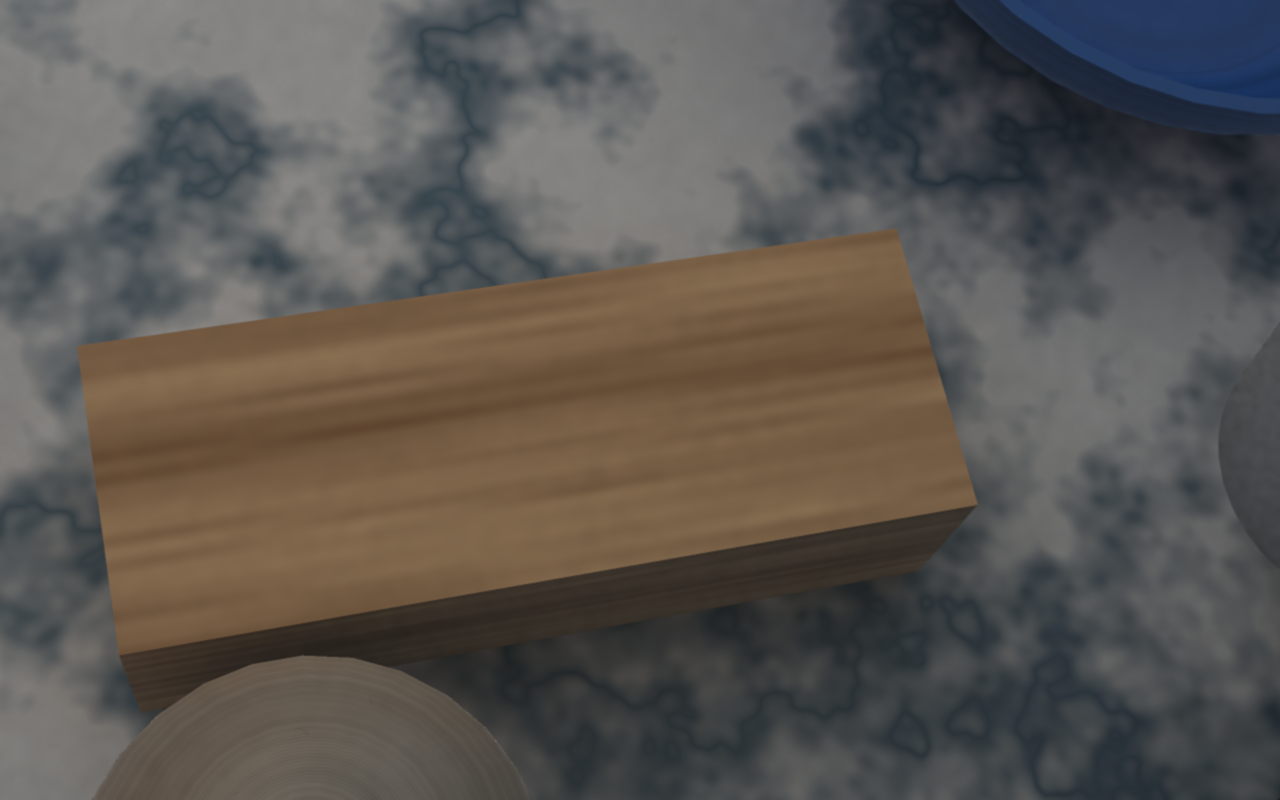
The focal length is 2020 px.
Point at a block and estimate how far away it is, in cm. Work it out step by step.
Location: (518, 460)
Opposite edges: (102, 529), (948, 407)
Apparent size = √((948 - 102)² + (529 - 407)²) = 855 px
Actual size ≈ 13.3 cm
Distance = focal length · actual size / apparent size = 2020 · 13.3 / 855 = 31.4 cm
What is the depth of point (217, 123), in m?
0.36
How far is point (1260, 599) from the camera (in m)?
0.36
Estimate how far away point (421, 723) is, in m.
0.27
